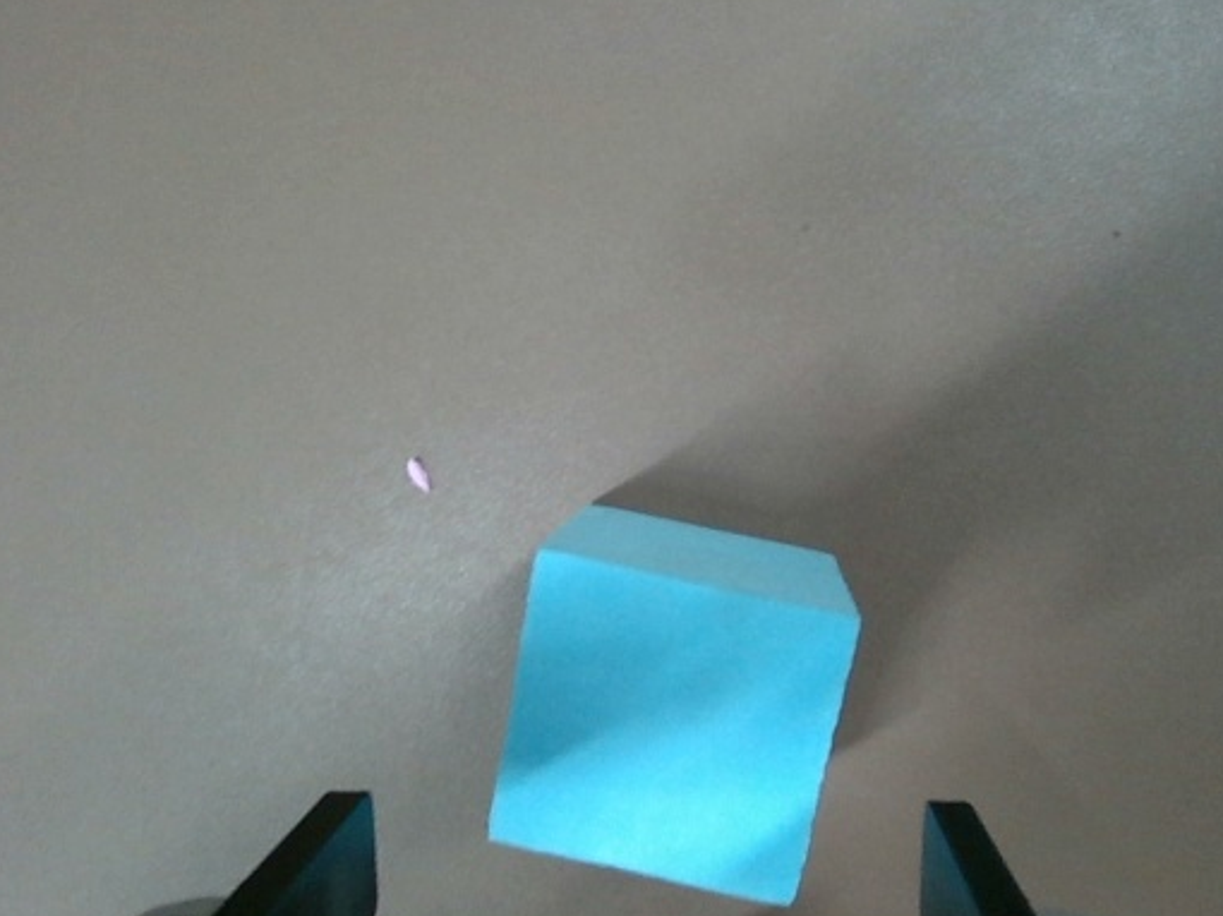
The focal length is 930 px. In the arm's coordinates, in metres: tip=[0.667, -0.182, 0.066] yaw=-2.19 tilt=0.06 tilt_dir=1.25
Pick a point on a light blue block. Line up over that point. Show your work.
Light blue block: pixel (675, 713)
Where the gripper would land: (657, 818)
Error right in the image ~ 0.004 m
Error up in the image ~ 0.021 m
Image right, in the arm's axes = (cos(yaw), sin(yaw)) = (cos(-2.19), sin(-2.19)) = (-0.580, -0.814)
Image up, in the arm's axes = (-sin(yaw), cos(yaw)) = (0.814, -0.580)
Move = error right * image right + error up * image up = 0.004 * (-0.580, -0.814) + 0.021 * (0.814, -0.580) = (0.015, -0.015) m
Goal = tip + move = (0.667, -0.182) + (0.015, -0.015) = (0.682, -0.197) m
Length of the move = sqrt(0.015**2 + (-0.015)**2) = 0.021 m
Already lined up (within 0.02 m)? 0.021 >= 0.02, so no
